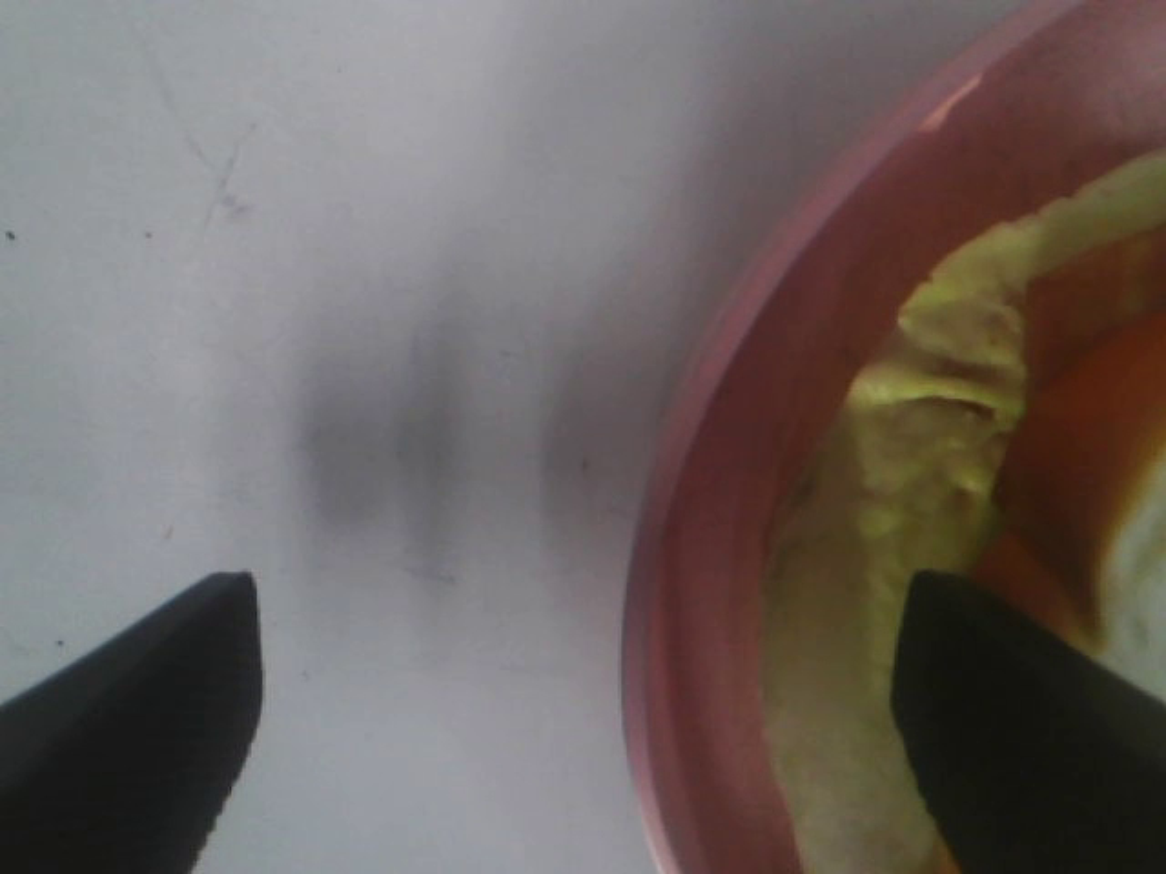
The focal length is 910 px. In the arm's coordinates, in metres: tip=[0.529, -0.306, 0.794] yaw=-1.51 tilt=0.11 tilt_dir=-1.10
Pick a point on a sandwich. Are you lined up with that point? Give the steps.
Sandwich: at (911, 454)
Going straight down, the gripper lands at: (557, 510)
Offset right in the picture ≈ 0.051 m
Offset up in the picture ≈ 0.018 m
Picture right, in the arm's axes = (cos(yaw), sin(yaw)) = (cos(-1.51), sin(-1.51)) = (0.061, -0.998)
Picture up, in the arm's axes = (-sin(yaw), cos(yaw)) = (0.998, 0.061)
Move = offset right × picture right + offset up × picture up = 0.051 × (0.061, -0.998) + 0.018 × (0.998, 0.061) = (0.021, -0.050) m
Target = tip + move = (0.529, -0.306) + (0.021, -0.050) = (0.550, -0.356) m
Length of the move = √(0.021² + (-0.050)²) = 0.054 m
Lined up (within 0.02 m)? 0.054 ≥ 0.02, so no
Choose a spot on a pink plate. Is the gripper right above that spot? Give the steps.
Pink plate: at (731, 474)
Going straight down, the gripper lands at: (557, 510)
Offset right in the picture ≈ 0.027 m
Offset up in the picture ≈ 0.011 m
Picture right, in the arm's axes = (cos(yaw), sin(yaw)) = (cos(-1.51), sin(-1.51)) = (0.061, -0.998)
Picture up, in the arm's axes = (-sin(yaw), cos(yaw)) = (0.998, 0.061)
Move = offset right × picture right + offset up × picture up = 0.027 × (0.061, -0.998) + 0.011 × (0.998, 0.061) = (0.013, -0.026) m
Target = tip + move = (0.529, -0.306) + (0.013, -0.026) = (0.542, -0.332) m
Length of the move = √(0.013² + (-0.026)²) = 0.029 m
Lined up (within 0.02 m)? 0.029 ≥ 0.02, so no
